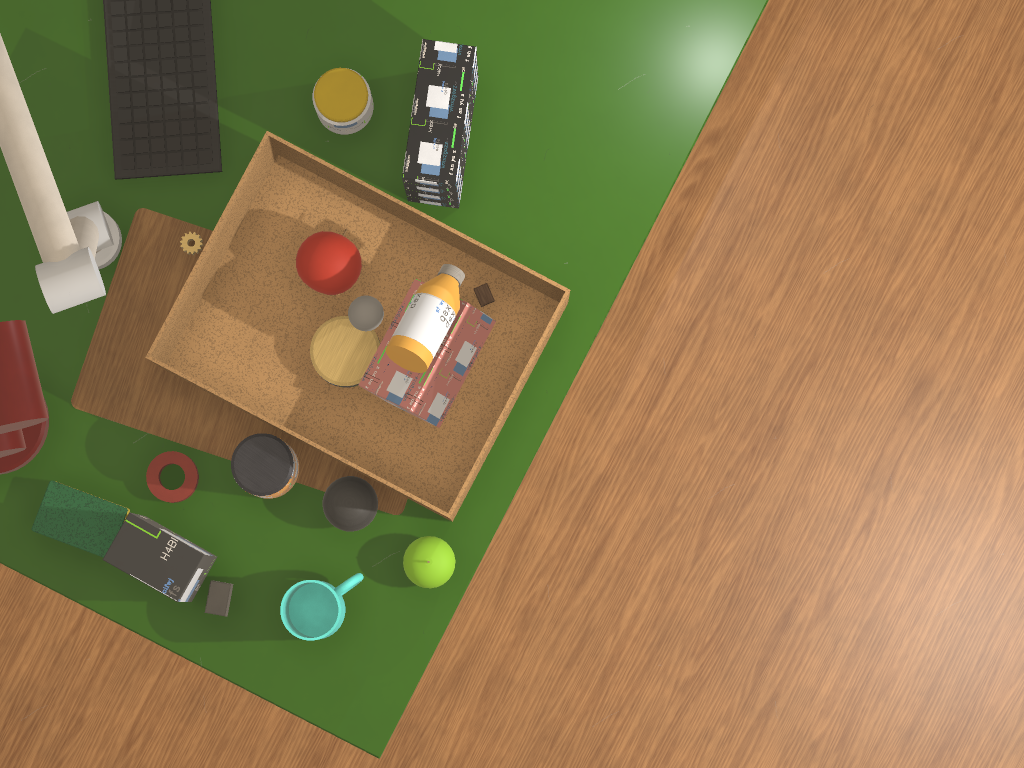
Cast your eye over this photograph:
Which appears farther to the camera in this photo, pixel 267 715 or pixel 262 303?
pixel 267 715

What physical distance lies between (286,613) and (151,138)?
600 millimetres

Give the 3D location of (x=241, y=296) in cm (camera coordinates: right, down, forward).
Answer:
(-32.8, -10.6, 401.2)

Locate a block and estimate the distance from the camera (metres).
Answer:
(484, 295), 3.995 metres

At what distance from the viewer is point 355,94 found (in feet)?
12.899

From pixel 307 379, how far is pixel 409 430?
0.138 m

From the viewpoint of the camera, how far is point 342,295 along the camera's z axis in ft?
13.162

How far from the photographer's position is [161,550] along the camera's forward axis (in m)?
3.823

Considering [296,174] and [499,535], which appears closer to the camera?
[296,174]

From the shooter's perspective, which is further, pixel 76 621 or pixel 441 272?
pixel 76 621

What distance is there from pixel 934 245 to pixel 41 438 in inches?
54.63

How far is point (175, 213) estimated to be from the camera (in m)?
4.023

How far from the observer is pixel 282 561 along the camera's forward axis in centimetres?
399.5

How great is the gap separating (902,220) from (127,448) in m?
1.264

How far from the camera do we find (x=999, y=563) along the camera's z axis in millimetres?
4653

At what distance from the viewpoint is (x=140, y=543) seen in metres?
3.824

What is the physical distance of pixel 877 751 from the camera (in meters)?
4.636

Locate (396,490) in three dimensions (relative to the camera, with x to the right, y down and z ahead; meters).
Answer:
(-0.135, 0.124, 3.854)

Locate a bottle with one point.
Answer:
(426, 321)
